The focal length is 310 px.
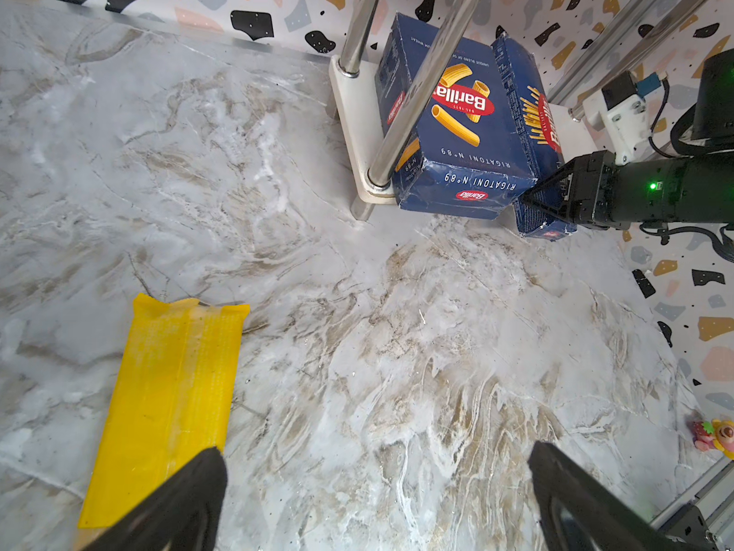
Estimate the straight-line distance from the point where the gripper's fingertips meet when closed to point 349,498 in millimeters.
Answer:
230

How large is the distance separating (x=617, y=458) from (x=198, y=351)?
528mm

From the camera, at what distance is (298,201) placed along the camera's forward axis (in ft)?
1.248

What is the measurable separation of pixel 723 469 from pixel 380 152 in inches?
27.49

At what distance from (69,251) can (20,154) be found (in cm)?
10.2

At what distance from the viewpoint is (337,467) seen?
0.284m

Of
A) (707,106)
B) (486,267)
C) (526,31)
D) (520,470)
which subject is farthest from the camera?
(526,31)

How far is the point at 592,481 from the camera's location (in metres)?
0.071

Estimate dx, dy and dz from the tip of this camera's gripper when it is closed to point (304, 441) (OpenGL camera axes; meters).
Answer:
(-0.061, -0.090, -0.190)

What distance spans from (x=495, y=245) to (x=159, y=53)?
0.500 m

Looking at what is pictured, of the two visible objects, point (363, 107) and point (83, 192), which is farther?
point (363, 107)

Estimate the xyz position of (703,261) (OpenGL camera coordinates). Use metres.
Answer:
(0.596, 0.022, -0.520)

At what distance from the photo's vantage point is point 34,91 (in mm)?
328

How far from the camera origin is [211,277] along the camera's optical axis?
1.029 feet

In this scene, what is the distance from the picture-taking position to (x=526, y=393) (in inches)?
15.15

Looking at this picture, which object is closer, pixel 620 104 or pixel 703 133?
pixel 703 133

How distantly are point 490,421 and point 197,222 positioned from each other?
0.384 meters

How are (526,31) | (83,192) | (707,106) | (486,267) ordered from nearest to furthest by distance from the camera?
1. (707,106)
2. (83,192)
3. (486,267)
4. (526,31)

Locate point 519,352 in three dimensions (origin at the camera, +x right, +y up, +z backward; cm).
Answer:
(20.8, -9.9, -40.6)

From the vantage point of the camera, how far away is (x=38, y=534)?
0.698 ft

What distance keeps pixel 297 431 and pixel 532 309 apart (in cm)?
35.7

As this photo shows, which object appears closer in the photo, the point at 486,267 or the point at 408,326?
the point at 408,326

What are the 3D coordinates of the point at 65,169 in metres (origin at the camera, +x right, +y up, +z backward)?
(-0.284, 0.093, -0.309)

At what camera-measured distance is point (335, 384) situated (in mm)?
311

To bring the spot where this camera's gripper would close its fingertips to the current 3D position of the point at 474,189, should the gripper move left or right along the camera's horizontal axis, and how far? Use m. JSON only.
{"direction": "right", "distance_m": 0.107}

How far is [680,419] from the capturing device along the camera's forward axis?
1.524ft

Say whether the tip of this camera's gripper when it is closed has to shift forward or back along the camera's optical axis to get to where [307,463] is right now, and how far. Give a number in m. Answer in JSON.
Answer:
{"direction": "forward", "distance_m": 0.184}
